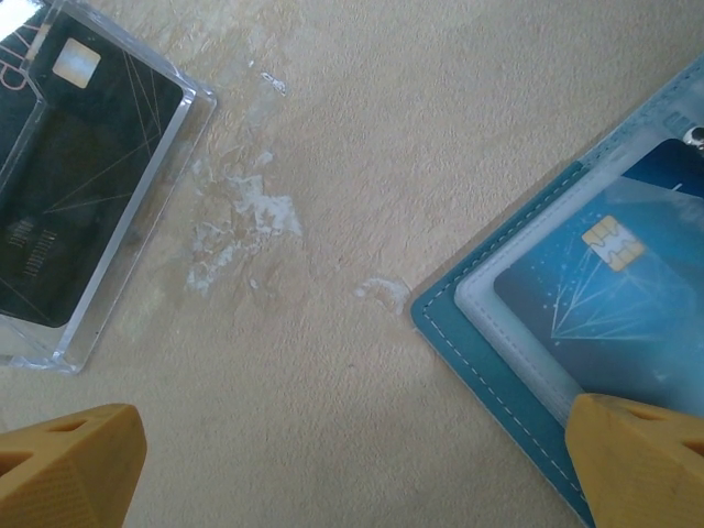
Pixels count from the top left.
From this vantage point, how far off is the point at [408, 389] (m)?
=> Around 0.114 m.
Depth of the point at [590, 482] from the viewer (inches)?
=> Around 3.4 in.
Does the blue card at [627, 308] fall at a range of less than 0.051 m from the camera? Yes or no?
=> No.
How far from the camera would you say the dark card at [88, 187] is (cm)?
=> Around 12.8 cm.
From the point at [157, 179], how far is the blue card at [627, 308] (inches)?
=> Around 5.5 in.
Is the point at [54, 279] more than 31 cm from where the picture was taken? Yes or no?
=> No.
